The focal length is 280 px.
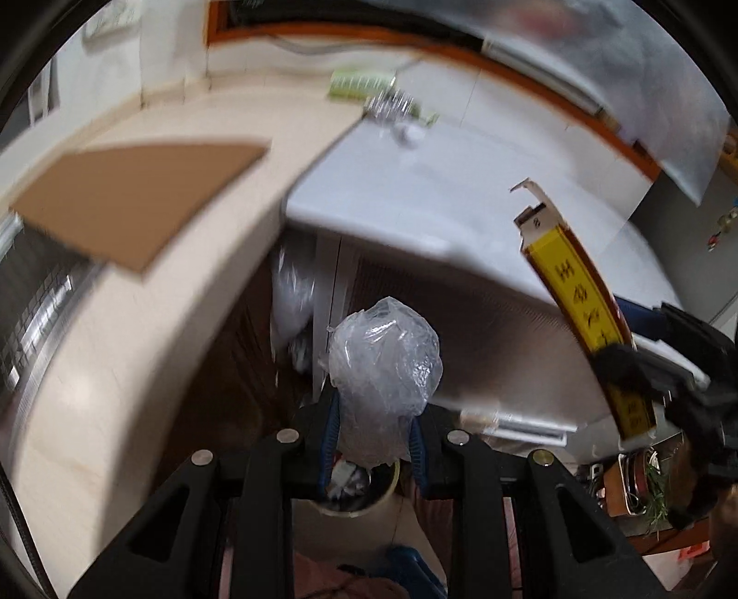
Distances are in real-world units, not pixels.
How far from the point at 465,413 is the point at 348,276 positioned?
0.323m

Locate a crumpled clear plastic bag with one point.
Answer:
(383, 364)

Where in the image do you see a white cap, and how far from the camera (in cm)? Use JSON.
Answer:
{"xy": [408, 134], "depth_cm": 31.7}

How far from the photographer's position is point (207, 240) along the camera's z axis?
0.490 ft

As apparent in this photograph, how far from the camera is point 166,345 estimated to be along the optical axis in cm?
10.9

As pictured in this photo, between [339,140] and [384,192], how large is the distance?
11.4cm

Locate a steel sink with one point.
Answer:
[32,300]

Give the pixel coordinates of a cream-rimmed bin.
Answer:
[354, 505]

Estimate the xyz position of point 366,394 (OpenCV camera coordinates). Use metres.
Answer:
(-0.001, 0.029, 0.097)

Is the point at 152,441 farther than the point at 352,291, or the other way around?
the point at 352,291

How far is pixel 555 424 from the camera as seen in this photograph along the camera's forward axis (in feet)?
1.459

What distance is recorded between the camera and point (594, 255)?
245 mm

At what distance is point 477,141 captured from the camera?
0.374 m

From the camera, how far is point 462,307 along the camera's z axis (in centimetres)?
26.6

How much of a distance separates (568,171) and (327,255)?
51.1 cm

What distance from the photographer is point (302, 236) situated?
240 millimetres

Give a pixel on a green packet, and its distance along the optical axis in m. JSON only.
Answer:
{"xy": [359, 85], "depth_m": 0.342}

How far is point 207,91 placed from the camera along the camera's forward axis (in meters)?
0.391

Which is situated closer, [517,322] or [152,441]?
[152,441]

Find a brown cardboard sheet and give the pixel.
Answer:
[133, 203]

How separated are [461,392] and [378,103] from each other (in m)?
0.439

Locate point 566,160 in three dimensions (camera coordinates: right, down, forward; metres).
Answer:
(0.379, -0.289, 0.390)

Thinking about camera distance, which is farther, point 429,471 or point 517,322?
point 517,322
